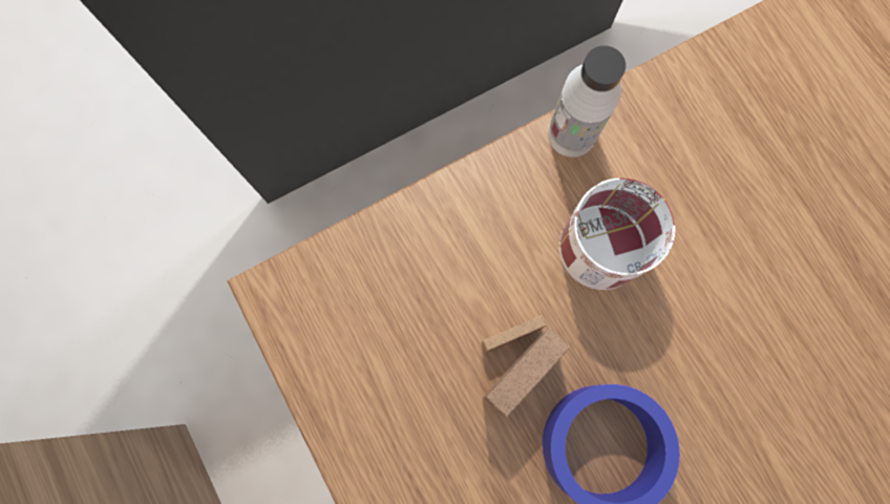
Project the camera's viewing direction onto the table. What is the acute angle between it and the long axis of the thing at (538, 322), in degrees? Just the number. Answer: 67
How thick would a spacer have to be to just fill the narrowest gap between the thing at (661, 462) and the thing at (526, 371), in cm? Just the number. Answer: 2.7
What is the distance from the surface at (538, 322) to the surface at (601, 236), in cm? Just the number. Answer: 10.2
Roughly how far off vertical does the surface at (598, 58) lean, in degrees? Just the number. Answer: 90
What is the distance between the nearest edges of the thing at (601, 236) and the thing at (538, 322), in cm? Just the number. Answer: 4.7
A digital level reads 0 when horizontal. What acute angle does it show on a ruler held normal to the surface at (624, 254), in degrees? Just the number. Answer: 90
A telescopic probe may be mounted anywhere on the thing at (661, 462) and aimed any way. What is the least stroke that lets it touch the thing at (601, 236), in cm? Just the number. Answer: 8.0
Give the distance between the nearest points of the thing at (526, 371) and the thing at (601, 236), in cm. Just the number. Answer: 5.6
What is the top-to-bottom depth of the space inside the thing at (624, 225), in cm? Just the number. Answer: 7.7
